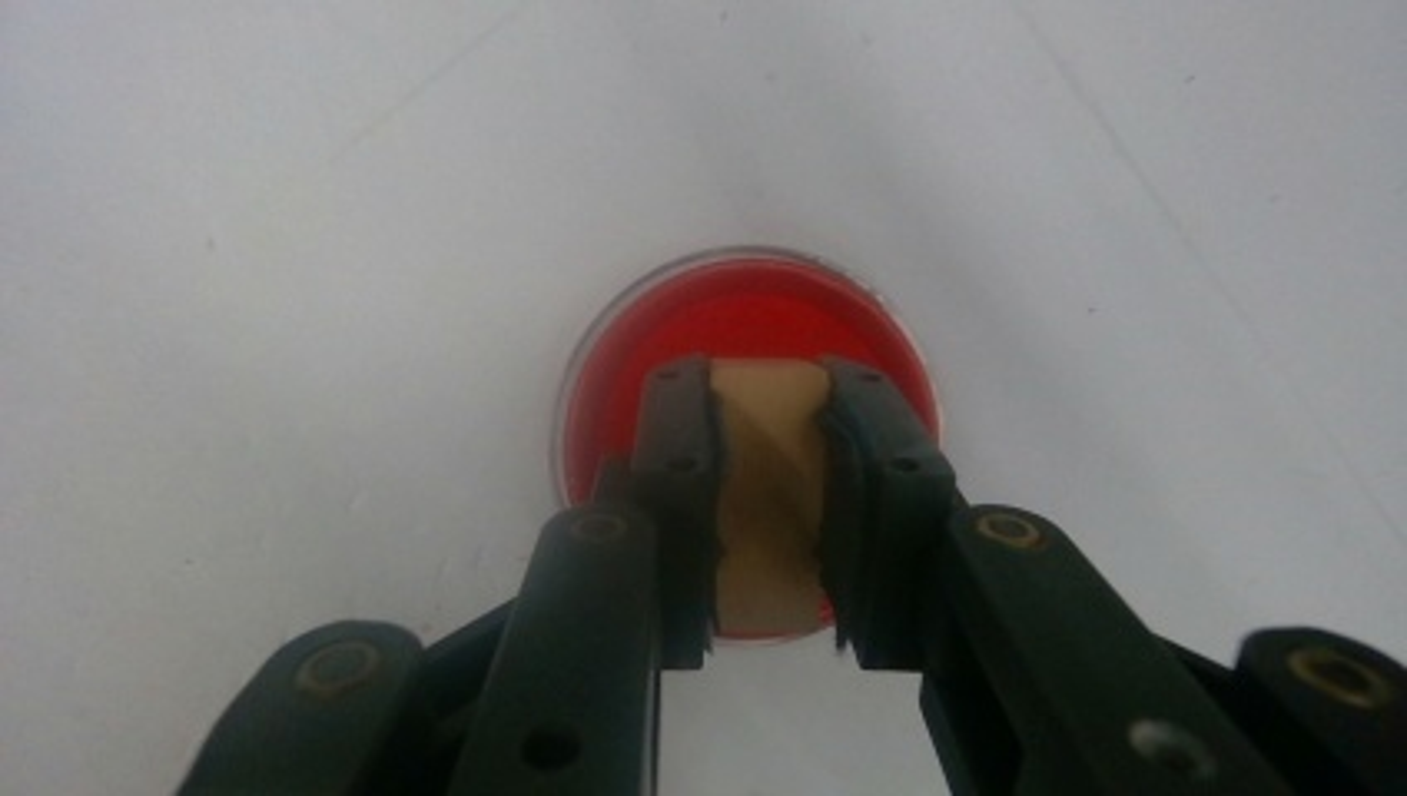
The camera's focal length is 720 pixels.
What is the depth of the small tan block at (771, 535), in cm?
10.5
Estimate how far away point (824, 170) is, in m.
0.157
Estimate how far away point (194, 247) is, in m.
0.140
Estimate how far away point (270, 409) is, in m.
0.144
